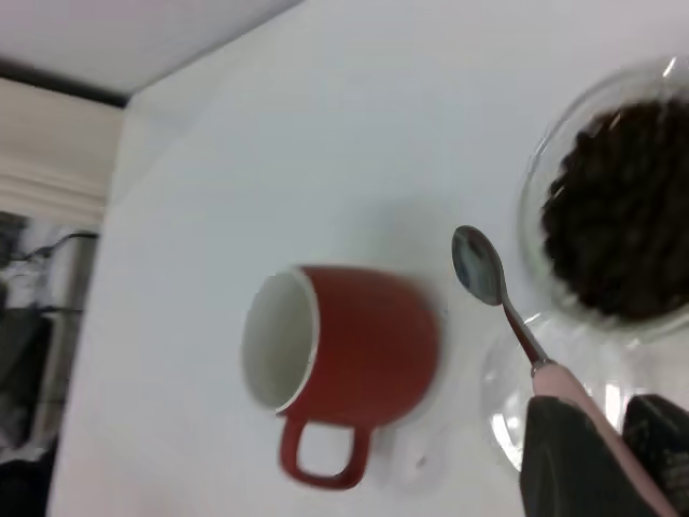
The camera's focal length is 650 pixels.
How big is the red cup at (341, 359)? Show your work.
Physical size ~ 12.8 cm
Edges: (341, 267), (341, 488)
Size in pixels = 488 - 267 = 221 px
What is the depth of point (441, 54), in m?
0.41
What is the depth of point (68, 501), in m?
0.84
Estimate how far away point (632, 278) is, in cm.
22.3
